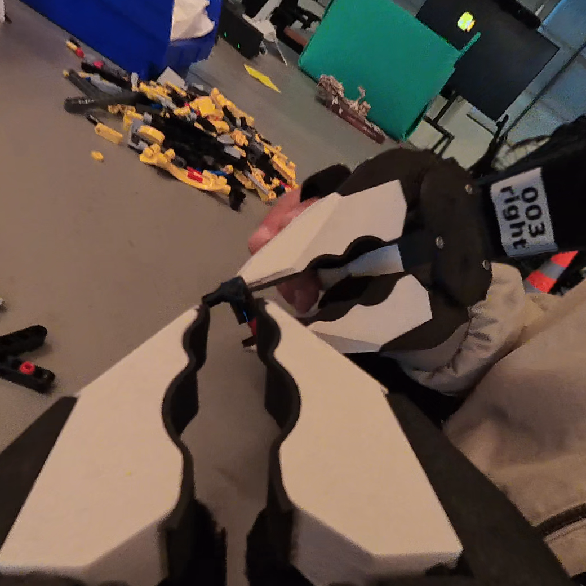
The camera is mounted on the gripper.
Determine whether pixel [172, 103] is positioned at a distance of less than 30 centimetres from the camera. No
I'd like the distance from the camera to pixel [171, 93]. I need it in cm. 48 centimetres
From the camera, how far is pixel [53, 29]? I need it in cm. 54 centimetres
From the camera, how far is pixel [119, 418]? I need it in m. 0.08 metres
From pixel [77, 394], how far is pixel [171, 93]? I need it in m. 0.46 metres
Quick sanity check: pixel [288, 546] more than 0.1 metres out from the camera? No
